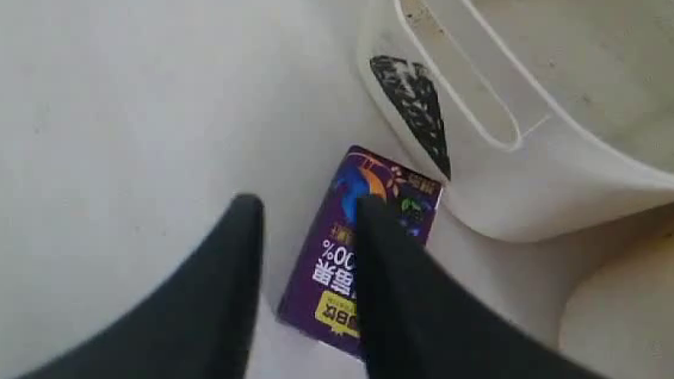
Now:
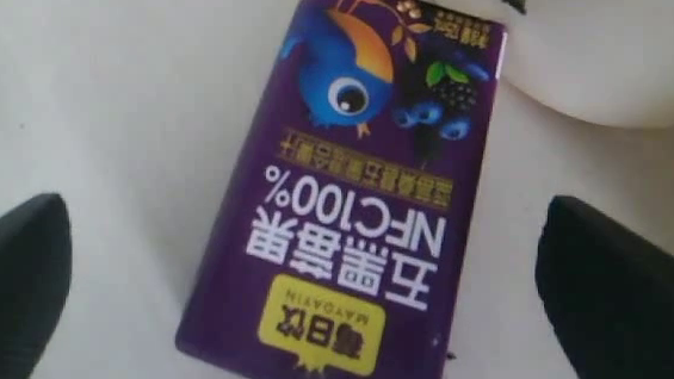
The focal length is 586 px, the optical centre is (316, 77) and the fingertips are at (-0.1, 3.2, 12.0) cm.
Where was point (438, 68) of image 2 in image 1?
[407, 201]
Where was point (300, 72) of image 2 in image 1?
[342, 196]
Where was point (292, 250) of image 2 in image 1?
[332, 280]
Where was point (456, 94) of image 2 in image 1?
[414, 215]
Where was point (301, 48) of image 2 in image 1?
[343, 184]
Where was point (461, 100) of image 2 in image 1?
[416, 218]
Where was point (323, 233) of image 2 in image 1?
[347, 274]
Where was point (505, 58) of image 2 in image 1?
[441, 200]
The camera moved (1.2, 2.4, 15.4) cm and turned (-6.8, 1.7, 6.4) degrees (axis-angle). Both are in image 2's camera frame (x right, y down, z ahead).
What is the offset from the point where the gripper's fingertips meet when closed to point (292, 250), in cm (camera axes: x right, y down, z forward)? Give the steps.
In image 1: (332, 280)
Lens distortion: small
With the camera's turn undone = (332, 280) rotated by (6.8, -1.7, -6.4) degrees = (332, 203)
Parallax in y = 203 - 250 = -47 px
Pixels from centre = 203 - 77 = 126 px
Depth = (focal length * move down - pixels from centre * move ahead) / parallax = (586 * 2.4 - 126 * 15.4) / (-47) = (1406.4 - 1940.4) / (-47) = -534 / (-47) = 11.4 cm
Right of the camera = (x - centre x) * depth / focal length = (292 - 316) * 11.4 / 586 = -0.5 cm
Down from the camera = (y - centre y) * depth / focal length = (250 - 77) * 11.4 / 586 = 3.4 cm
From the fingertips = (right, down, depth) - fingertips = (-0.5, 3.4, 11.4) - (-0.1, 3.2, 12.0) = (-0.4, 0.2, -0.6) cm
Is that point where the fingertips would close? yes
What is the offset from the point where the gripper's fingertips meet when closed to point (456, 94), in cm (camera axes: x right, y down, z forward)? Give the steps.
In image 1: (414, 215)
Lens distortion: small
With the camera's turn undone = (414, 215) rotated by (6.8, -1.7, -6.4) degrees = (405, 132)
Parallax in x = 405 - 456 = -51 px
Pixels from centre = 405 - 316 = 89 px
Depth = (focal length * move right - pixels from centre * move ahead) / parallax = (586 * 1.2 - 89 * 15.4) / (-51) = (703.2 - 1370.6) / (-51) = -667.4 / (-51) = 13.1 cm
Right of the camera = (x - centre x) * depth / focal length = (456 - 316) * 13.1 / 586 = 3.1 cm
Down from the camera = (y - centre y) * depth / focal length = (94 - 77) * 13.1 / 586 = 0.4 cm
From the fingertips = (right, down, depth) - fingertips = (3.1, 0.4, 13.1) - (-0.1, 3.2, 12.0) = (3.2, -2.8, 1.1) cm
Is that point where the fingertips would close? no
